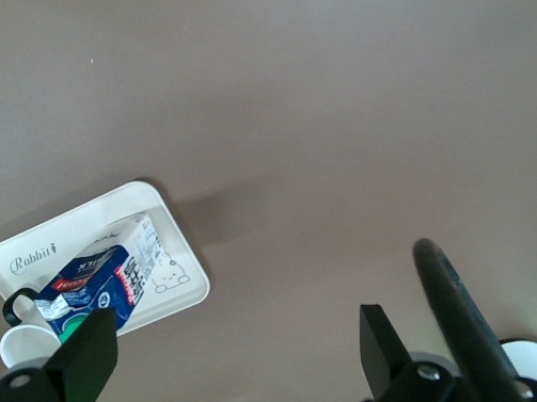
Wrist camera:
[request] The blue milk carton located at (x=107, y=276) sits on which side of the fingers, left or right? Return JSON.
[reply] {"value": "left"}
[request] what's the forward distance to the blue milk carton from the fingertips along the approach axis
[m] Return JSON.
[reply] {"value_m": 0.292}
